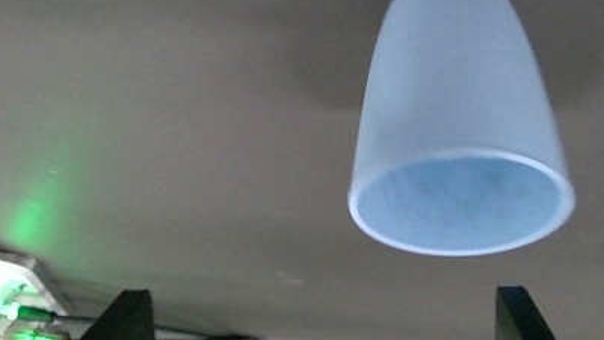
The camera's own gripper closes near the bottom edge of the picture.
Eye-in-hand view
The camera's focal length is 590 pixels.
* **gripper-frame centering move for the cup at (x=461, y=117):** Right: 4.0 cm / up: 5.7 cm.
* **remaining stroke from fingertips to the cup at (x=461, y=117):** 2.0 cm.
